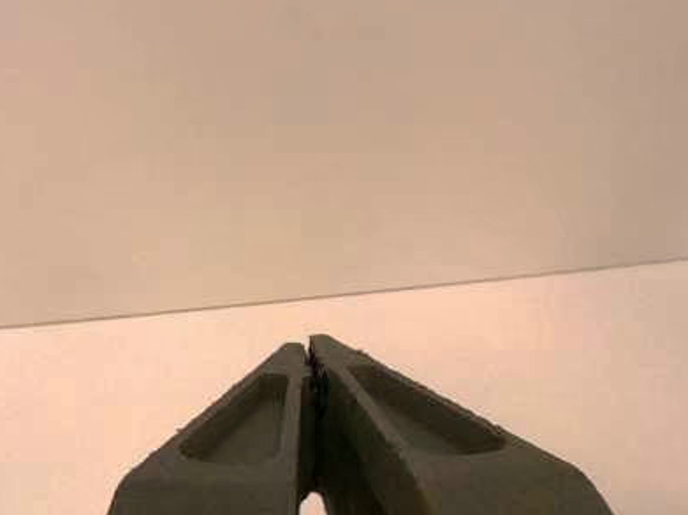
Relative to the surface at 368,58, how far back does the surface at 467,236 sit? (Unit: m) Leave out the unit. 0.146
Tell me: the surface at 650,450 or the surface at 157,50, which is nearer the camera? surface at 157,50
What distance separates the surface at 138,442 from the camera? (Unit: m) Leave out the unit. 0.574
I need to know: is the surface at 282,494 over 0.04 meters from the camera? yep
